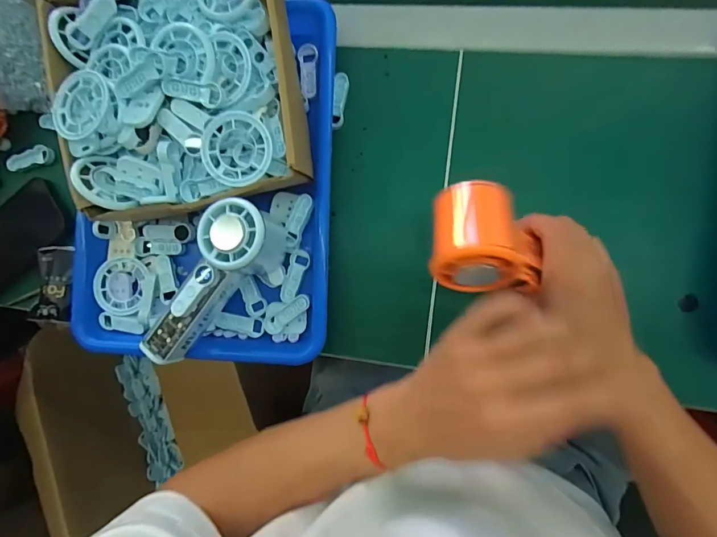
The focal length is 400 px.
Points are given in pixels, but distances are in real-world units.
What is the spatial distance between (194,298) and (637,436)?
1.115ft

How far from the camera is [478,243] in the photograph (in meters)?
0.257

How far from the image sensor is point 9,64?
40.5 cm

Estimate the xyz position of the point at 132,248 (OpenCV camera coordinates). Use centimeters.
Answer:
(-22.6, -2.0, 40.3)

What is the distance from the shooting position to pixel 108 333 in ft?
1.313

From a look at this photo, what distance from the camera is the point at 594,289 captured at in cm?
26.8

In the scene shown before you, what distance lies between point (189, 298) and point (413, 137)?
0.243 meters

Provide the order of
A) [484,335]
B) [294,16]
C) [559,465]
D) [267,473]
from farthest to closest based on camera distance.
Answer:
[559,465], [294,16], [267,473], [484,335]

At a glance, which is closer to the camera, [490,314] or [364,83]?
[490,314]

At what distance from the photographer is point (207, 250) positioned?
1.059 ft

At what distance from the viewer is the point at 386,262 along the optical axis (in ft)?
1.336

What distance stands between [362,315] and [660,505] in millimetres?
271

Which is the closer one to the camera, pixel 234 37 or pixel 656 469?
pixel 656 469

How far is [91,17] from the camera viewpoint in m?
0.333

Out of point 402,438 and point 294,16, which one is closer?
point 402,438

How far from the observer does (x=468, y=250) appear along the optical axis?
10.13 inches

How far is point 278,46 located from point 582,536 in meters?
0.399

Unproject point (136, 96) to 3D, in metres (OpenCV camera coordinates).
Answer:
(-0.180, -0.139, 0.327)

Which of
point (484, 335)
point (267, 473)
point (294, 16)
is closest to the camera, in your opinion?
point (484, 335)

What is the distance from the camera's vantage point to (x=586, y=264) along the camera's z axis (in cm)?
27.3

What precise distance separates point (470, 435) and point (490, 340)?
5.3cm

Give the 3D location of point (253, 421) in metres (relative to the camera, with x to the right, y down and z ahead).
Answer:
(-0.146, 0.213, 0.563)

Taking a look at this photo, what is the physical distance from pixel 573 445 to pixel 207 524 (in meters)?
0.367
